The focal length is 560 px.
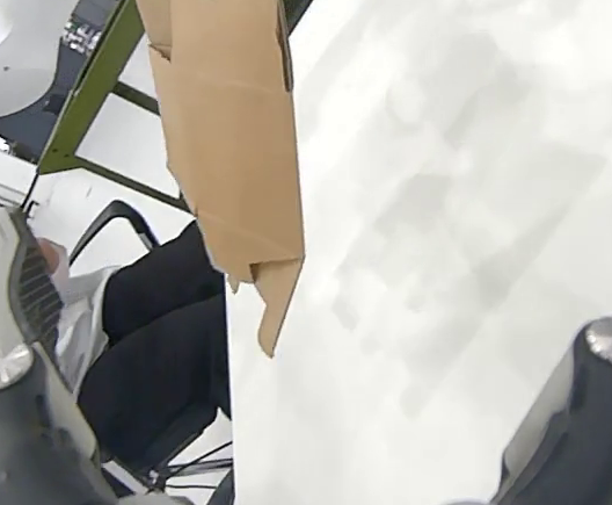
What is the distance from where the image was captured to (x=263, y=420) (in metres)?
0.482

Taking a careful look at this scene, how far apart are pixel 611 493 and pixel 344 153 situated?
1.446 feet

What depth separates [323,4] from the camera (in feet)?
2.083

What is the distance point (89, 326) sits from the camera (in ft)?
3.256

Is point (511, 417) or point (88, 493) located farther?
point (511, 417)

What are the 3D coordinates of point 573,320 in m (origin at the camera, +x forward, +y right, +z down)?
(0.261, 0.127, 0.032)

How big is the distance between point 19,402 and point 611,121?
28.6 centimetres

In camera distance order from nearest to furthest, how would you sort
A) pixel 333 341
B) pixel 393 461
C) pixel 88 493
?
pixel 88 493 → pixel 393 461 → pixel 333 341

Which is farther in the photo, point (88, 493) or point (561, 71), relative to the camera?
point (561, 71)

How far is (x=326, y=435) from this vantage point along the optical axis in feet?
1.324

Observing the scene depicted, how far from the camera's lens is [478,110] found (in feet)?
1.169

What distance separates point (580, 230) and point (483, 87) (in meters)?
0.135

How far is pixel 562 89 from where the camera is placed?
301 mm

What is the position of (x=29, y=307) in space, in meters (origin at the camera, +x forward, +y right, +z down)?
(0.099, -0.047, 0.009)

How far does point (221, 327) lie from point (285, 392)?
41.2 centimetres

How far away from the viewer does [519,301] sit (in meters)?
0.291

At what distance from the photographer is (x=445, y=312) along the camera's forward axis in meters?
0.336

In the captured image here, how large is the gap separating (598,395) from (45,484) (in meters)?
0.071

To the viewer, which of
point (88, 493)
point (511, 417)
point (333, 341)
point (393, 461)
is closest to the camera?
point (88, 493)

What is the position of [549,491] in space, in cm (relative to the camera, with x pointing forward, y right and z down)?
(6.8, 2.9, 2.8)

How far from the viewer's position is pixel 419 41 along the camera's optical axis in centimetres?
43.4

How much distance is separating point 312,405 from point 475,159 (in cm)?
21.6

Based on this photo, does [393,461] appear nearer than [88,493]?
No
